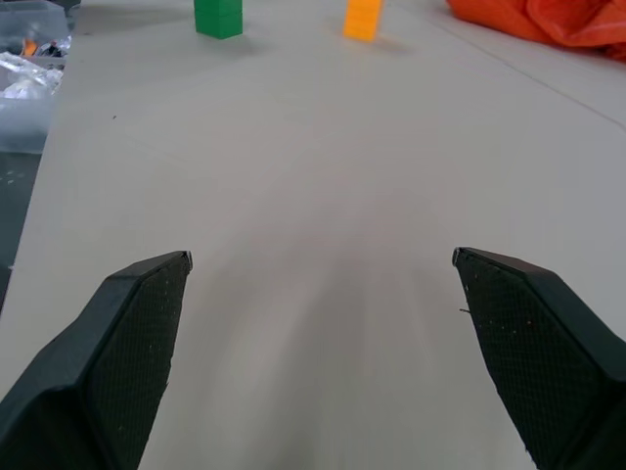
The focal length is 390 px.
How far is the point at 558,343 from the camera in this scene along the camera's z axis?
64mm

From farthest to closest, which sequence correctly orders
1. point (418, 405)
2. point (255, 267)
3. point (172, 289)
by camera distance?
point (255, 267), point (418, 405), point (172, 289)

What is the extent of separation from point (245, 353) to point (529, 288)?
84 millimetres

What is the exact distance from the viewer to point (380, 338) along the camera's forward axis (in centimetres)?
13.1

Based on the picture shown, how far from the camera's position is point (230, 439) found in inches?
4.02

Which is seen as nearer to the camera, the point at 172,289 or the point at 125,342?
the point at 125,342

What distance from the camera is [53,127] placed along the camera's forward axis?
0.703 ft

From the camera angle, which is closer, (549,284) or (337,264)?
(549,284)

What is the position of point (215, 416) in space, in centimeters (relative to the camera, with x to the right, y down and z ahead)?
(-2.5, 5.0, 10.6)

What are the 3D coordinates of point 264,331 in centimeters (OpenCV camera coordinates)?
(-1.4, 3.3, 12.9)

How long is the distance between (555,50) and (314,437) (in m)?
0.52

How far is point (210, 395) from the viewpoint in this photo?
0.360ft

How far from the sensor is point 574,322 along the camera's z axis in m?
0.06

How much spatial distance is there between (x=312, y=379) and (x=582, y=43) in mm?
522

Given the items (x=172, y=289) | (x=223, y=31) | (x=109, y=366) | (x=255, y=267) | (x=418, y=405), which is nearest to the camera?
(x=109, y=366)

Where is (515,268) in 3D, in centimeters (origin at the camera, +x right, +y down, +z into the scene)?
(4.3, 0.7, 7.8)

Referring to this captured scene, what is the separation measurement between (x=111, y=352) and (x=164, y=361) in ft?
0.07

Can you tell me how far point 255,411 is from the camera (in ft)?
0.36

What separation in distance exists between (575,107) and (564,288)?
31.5 centimetres

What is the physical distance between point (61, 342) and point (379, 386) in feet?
0.29

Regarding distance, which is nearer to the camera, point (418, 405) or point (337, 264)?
point (418, 405)

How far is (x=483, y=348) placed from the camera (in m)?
0.09

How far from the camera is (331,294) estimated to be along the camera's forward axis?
0.14 meters
